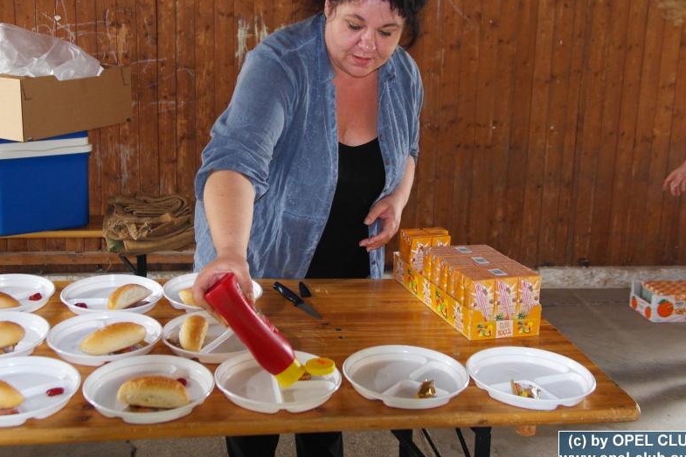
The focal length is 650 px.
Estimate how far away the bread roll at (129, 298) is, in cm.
175.0
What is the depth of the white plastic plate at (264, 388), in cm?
137.8
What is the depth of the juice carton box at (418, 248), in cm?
195.6
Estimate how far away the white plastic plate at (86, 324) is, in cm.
158.3
